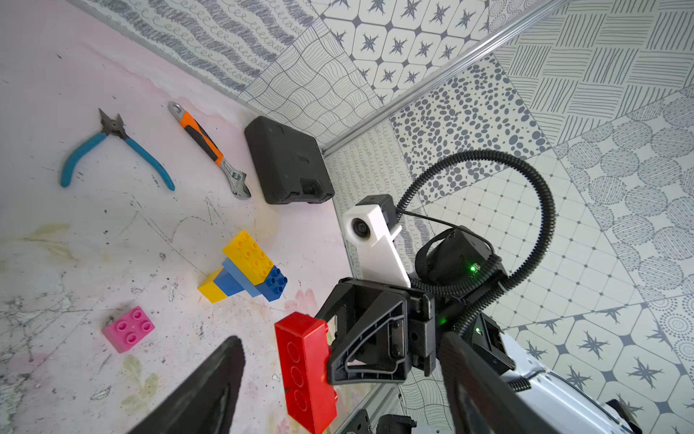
[INFO] the pink square brick at [128, 328] lateral offset (millimetres): left by 234
[INFO] depth of the pink square brick at [128, 328] (millimetres): 265
